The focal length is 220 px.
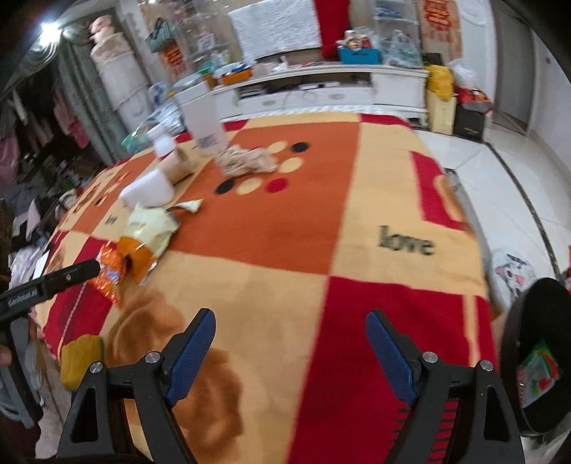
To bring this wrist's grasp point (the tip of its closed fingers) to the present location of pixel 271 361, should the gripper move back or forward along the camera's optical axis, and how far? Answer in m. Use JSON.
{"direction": "forward", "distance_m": 0.023}

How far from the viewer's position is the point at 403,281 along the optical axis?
165mm

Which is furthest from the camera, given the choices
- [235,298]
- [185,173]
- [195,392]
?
[185,173]

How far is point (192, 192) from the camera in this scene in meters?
0.319

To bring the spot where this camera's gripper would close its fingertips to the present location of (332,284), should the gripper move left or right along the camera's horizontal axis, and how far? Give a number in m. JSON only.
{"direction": "right", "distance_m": 0.036}

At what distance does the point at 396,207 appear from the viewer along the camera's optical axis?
213mm

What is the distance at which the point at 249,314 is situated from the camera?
17.9 centimetres

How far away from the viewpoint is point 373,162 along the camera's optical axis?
26.6 cm

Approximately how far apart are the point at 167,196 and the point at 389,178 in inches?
12.92

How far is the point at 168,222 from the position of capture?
241mm

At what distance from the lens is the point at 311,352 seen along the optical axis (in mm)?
150

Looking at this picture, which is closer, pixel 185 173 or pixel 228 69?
pixel 185 173

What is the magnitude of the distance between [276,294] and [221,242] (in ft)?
0.306

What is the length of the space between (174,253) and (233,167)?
0.140m

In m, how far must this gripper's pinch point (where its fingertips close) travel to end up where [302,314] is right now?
0.043

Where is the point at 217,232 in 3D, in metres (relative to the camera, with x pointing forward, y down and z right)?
(0.245, -0.024, -0.080)

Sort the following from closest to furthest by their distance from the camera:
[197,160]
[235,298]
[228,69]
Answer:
[235,298]
[197,160]
[228,69]

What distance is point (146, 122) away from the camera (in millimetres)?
1667

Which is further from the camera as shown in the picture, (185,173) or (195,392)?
(185,173)

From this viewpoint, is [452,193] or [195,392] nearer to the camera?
[195,392]

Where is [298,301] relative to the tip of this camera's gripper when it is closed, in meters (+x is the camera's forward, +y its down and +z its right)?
(0.048, 0.003, 0.008)

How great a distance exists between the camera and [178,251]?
245 millimetres

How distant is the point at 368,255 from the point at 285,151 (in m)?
0.224

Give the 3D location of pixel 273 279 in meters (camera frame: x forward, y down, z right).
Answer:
(0.194, 0.023, -0.012)

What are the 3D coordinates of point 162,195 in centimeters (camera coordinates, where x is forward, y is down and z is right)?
(30.5, -9.3, -19.9)

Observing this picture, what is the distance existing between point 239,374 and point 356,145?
1.089ft

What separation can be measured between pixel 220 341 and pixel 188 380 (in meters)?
0.098
